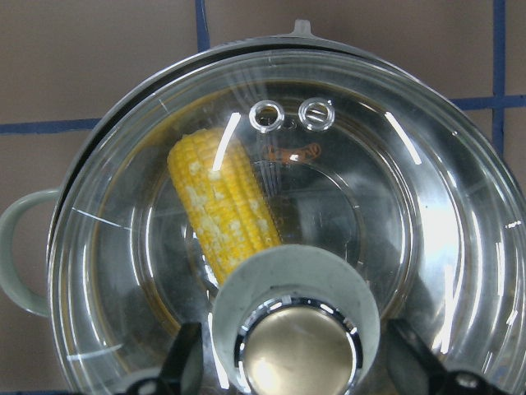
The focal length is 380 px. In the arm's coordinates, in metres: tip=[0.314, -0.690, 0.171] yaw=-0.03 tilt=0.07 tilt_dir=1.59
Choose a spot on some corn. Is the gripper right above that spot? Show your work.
Corn: pixel (222, 197)
Where the gripper would land: (292, 335)
Gap right in the picture ≈ -0.036 m
Gap up in the picture ≈ 0.056 m
Picture right, in the arm's axes = (cos(yaw), sin(yaw)) = (cos(-0.03), sin(-0.03)) = (1.000, -0.030)
Picture up, in the arm's axes = (-sin(yaw), cos(yaw)) = (0.030, 1.000)
Move = gap right * picture right + gap up * picture up = -0.036 * (1.000, -0.030) + 0.056 * (0.030, 1.000) = (-0.034, 0.057) m
Goal = tip + move = (0.314, -0.690) + (-0.034, 0.057) = (0.280, -0.633) m
Distance to move = sqrt((-0.034)^2 + 0.057^2) = 0.066 m
Lined up (within 0.02 m)? 0.066 >= 0.02, so no
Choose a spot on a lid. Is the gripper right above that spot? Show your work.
Lid: pixel (145, 259)
Where the gripper would land: (292, 335)
Gap right in the picture ≈ -0.086 m
Gap up in the picture ≈ 0.018 m
Picture right, in the arm's axes = (cos(yaw), sin(yaw)) = (cos(-0.03), sin(-0.03)) = (1.000, -0.030)
Picture up, in the arm's axes = (-sin(yaw), cos(yaw)) = (0.030, 1.000)
Move = gap right * picture right + gap up * picture up = -0.086 * (1.000, -0.030) + 0.018 * (0.030, 1.000) = (-0.085, 0.021) m
Goal = tip + move = (0.314, -0.690) + (-0.085, 0.021) = (0.229, -0.669) m
Distance to move = sqrt((-0.085)^2 + 0.021^2) = 0.088 m
Lined up (within 0.02 m)? 0.088 >= 0.02, so no
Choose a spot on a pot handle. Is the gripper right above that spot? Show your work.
Pot handle: pixel (31, 302)
Where the gripper would land: (292, 335)
Gap right in the picture ≈ -0.138 m
Gap up in the picture ≈ 0.003 m
Picture right, in the arm's axes = (cos(yaw), sin(yaw)) = (cos(-0.03), sin(-0.03)) = (1.000, -0.030)
Picture up, in the arm's axes = (-sin(yaw), cos(yaw)) = (0.030, 1.000)
Move = gap right * picture right + gap up * picture up = -0.138 * (1.000, -0.030) + 0.003 * (0.030, 1.000) = (-0.138, 0.007) m
Goal = tip + move = (0.314, -0.690) + (-0.138, 0.007) = (0.176, -0.683) m
Distance to move = sqrt((-0.138)^2 + 0.007^2) = 0.138 m
Lined up (within 0.02 m)? 0.138 >= 0.02, so no
